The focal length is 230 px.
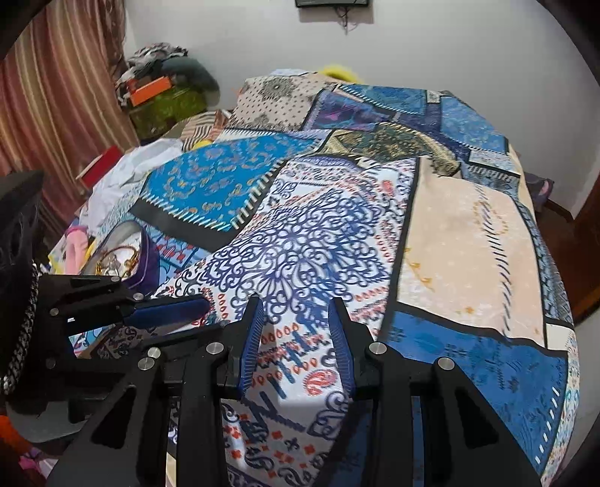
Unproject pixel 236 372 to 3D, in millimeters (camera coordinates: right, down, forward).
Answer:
(-19, 42, 68)

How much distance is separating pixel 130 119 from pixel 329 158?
184.9cm

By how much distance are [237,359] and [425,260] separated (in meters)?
0.153

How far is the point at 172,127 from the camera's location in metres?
1.079

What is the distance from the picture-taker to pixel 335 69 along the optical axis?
1059mm

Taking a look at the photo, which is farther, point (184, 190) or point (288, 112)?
point (288, 112)

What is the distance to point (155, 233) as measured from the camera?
0.258 metres

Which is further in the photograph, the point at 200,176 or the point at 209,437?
the point at 200,176

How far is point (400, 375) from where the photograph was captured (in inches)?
2.42

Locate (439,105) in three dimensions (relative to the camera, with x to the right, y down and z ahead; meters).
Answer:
(0.425, -0.411, 0.473)

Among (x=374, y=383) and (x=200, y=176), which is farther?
(x=200, y=176)

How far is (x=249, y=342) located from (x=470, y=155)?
0.538m

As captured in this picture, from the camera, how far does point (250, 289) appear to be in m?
0.148

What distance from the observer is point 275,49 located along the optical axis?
1.049m

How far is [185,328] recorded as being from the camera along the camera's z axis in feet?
0.446

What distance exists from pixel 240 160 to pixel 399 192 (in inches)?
9.16

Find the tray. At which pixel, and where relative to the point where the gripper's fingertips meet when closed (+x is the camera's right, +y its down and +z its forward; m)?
(144, 262), offset (-0.144, -0.022, 0.063)

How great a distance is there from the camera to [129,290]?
0.129 metres
